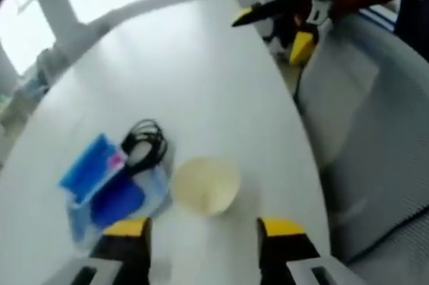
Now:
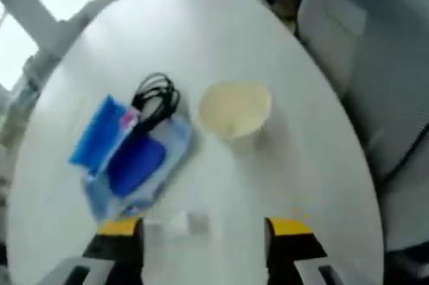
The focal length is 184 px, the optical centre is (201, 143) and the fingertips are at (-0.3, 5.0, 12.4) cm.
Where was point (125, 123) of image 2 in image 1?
[113, 164]
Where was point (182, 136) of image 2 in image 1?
[160, 191]
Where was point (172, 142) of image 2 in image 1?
[151, 192]
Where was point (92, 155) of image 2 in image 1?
[80, 184]
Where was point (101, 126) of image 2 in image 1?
[92, 159]
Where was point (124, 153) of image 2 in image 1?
[109, 189]
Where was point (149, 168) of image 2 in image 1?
[127, 210]
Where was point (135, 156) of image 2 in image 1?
[117, 195]
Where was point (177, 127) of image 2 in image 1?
[157, 181]
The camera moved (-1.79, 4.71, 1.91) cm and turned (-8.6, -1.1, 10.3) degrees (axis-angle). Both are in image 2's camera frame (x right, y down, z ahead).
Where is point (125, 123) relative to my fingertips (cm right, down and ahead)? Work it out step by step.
In image 1: (113, 164)
Lens distortion: too large to triangulate
Depth ~ 25.9 cm
Right of the camera ~ -11.3 cm
Down from the camera ~ -3.1 cm
Offset = (right, down, depth) - fingertips = (-11.3, -3.1, 25.9) - (-0.3, 5.0, 12.4) = (-11.0, -8.1, 13.5) cm
Between the fingers? no
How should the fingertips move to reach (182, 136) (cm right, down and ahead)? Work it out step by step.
In image 1: (160, 191)
Lens distortion: small
Without the rotation = (160, 191) rotated by (8.6, 1.1, -10.3) degrees = (171, 168)
Shift in y = 168 - 136 = 32 px
Pixels from centre = 168 - 143 = 25 px
Depth = (focal length * move down - pixels from centre * move ahead) / shift = (184 * 4.71 - 25 * 1.91) / 32 = (866.64 - 47.75) / 32 = 818.89 / 32 = 25.6 cm
Right of the camera ~ -2.5 cm
Down from the camera ~ -0.9 cm
Offset = (right, down, depth) - fingertips = (-2.5, -0.9, 25.6) - (-0.3, 5.0, 12.4) = (-2.2, -5.9, 13.2) cm
Between the fingers? no
